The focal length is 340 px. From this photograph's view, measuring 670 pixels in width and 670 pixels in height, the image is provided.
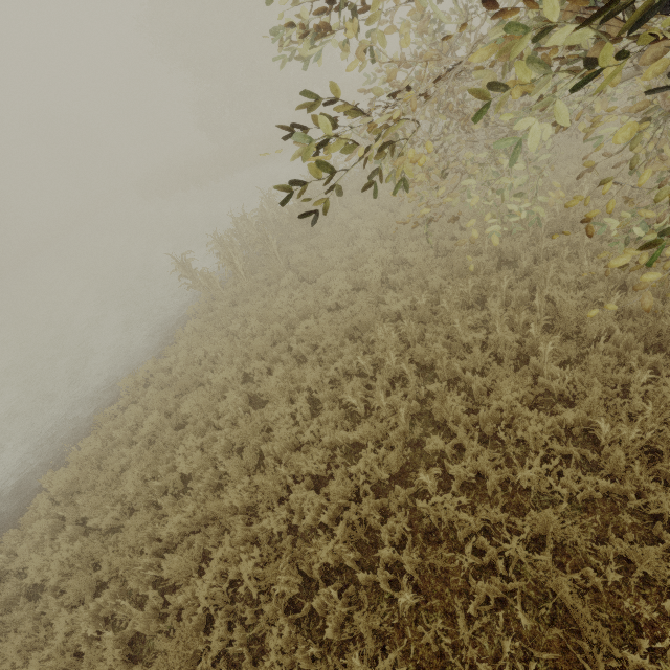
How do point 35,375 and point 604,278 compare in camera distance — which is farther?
point 35,375

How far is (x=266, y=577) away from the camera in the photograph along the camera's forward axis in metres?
4.91

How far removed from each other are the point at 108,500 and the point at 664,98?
9840mm

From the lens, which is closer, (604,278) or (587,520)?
(587,520)

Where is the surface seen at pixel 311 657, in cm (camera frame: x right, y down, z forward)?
(-30, 411, 426)

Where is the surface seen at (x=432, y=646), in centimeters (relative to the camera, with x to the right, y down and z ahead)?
(110, 348, 375)

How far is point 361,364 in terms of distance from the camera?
6.91 meters

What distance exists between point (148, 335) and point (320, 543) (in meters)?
11.2

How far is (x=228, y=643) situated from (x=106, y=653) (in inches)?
80.6

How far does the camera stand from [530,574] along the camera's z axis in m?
4.03

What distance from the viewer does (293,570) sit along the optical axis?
4758mm

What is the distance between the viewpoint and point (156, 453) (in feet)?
24.4

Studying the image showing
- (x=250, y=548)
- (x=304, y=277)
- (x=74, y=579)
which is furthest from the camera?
(x=304, y=277)

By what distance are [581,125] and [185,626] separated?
29.1ft

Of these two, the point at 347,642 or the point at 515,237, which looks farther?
the point at 515,237

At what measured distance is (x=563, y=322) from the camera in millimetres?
5875

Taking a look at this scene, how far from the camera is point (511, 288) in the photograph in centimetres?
736

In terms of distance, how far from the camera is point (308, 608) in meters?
4.60

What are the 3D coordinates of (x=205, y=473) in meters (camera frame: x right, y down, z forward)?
(-2.50, 2.68, 6.46)

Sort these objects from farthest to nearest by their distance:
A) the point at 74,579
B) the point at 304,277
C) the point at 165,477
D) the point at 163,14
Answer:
the point at 163,14, the point at 304,277, the point at 165,477, the point at 74,579
